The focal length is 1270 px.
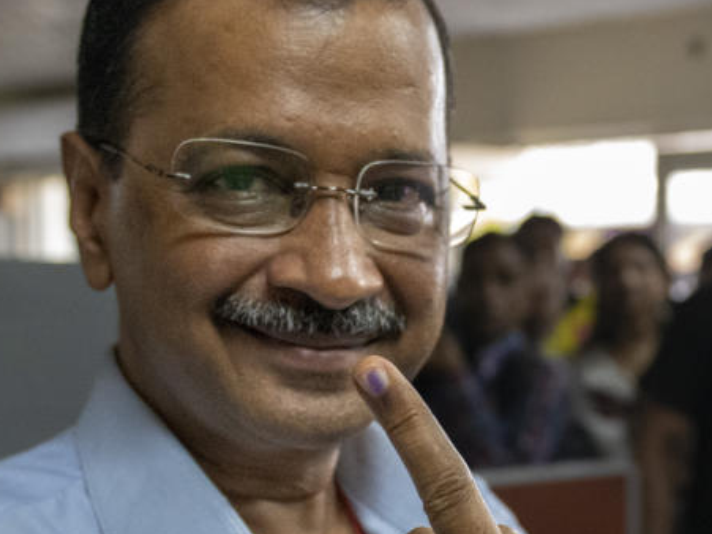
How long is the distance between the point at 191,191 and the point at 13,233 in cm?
766

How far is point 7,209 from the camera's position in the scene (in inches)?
325

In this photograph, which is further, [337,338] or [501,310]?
[501,310]

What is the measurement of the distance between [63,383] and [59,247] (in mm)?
6872

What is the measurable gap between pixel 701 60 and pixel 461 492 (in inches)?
227

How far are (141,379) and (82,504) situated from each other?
0.39ft

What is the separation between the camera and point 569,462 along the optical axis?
246 centimetres

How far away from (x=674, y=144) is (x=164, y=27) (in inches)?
225

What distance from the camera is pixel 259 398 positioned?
81 cm

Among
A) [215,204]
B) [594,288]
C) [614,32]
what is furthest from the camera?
[614,32]

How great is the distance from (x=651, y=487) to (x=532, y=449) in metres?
0.30

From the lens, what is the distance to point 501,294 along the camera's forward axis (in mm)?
2667

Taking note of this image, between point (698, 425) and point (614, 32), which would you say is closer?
point (698, 425)

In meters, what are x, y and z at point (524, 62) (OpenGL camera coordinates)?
(0.84, 1.02, -6.53)

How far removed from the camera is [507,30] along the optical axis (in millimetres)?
6438

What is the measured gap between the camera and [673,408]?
102 inches

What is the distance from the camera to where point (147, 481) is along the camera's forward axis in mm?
821

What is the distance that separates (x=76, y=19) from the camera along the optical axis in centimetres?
547

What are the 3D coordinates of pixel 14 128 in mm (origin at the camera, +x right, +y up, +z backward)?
(-1900, 774, -6967)

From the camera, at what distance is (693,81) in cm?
612

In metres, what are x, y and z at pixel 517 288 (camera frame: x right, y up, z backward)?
(0.33, -0.05, -2.69)

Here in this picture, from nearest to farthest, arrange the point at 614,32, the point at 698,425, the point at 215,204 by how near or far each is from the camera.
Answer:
the point at 215,204 → the point at 698,425 → the point at 614,32

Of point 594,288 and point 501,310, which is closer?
point 501,310
